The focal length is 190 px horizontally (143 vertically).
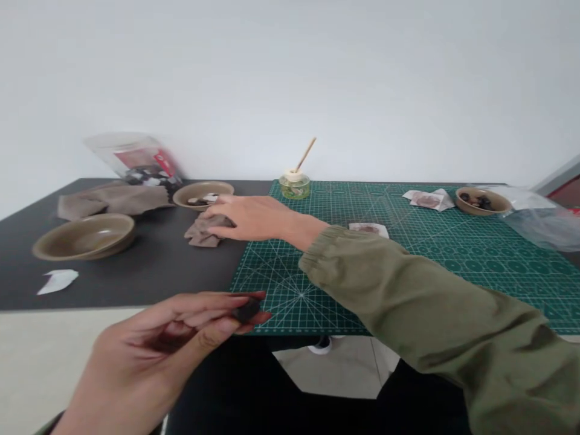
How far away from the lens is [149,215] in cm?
43.7

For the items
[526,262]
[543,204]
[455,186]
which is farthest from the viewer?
[455,186]

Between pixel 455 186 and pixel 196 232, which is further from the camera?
pixel 455 186

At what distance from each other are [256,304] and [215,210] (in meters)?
0.196

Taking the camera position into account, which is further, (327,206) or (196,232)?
(327,206)

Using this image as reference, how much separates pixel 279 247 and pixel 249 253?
5.3 centimetres

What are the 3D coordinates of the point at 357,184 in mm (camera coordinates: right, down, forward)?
(188, -125, 500)

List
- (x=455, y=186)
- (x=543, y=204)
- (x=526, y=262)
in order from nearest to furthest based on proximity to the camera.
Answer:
(x=526, y=262) → (x=543, y=204) → (x=455, y=186)

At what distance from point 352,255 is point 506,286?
29.9cm

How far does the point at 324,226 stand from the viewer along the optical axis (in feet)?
0.769

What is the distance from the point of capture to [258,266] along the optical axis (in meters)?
0.322

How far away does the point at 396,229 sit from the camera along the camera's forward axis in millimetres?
357

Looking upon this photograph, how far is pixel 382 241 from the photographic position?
0.190 metres

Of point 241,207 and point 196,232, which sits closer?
point 241,207

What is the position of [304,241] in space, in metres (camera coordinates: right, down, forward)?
(0.018, 0.037, 0.224)

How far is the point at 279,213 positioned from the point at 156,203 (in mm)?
316

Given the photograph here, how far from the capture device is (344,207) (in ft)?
1.394

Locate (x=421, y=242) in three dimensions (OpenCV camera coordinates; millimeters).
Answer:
(255, 64, 326)

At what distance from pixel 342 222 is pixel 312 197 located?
126mm

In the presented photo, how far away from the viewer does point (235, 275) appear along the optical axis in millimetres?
313

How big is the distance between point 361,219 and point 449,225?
19.2 centimetres

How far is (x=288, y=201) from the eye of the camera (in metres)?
0.462

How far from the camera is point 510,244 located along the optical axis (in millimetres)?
297
